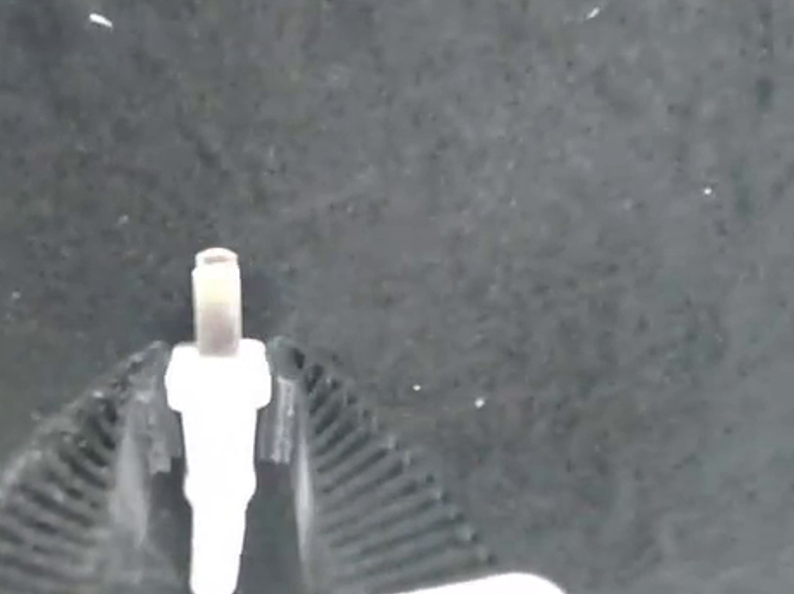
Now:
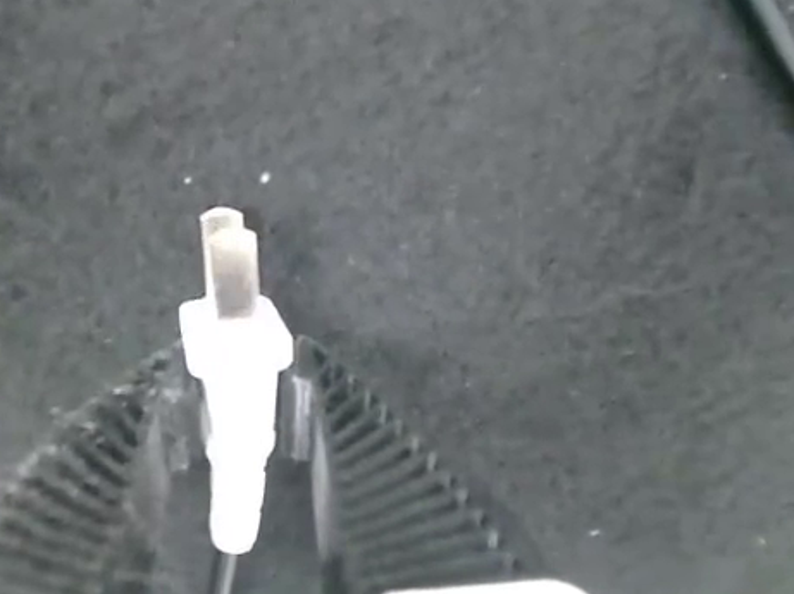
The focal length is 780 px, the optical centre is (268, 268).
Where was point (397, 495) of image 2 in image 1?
moved
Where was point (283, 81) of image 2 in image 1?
[523, 332]
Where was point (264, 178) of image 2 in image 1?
[480, 406]
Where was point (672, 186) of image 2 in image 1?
[790, 501]
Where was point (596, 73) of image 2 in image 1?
[762, 395]
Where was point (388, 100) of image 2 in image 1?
[600, 371]
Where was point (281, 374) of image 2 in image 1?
moved
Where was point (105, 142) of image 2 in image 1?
[362, 339]
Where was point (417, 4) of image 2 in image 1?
[647, 302]
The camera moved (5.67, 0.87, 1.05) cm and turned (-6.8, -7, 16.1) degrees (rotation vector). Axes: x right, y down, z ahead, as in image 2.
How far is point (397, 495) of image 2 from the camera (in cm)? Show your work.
In image 1: it moved, so can't triangulate
Depth ≈ 9.3 cm
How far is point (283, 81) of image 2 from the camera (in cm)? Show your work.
In image 1: (523, 332)
Lens distortion: small
With the camera's turn undone = (523, 332) rotated by (6.8, 7, -16.1) degrees = (628, 150)
Shift in x = 628 - 283 = 345 px
Pixels from centre = 628 - 268 = 360 px
Depth = (focal length · move right - pixels from centre · move ahead) / shift = (780 · 5.67 - 360 · 1.05) / 345 = (4422.6 - 378) / 345 = 4044.6 / 345 = 11.7 cm
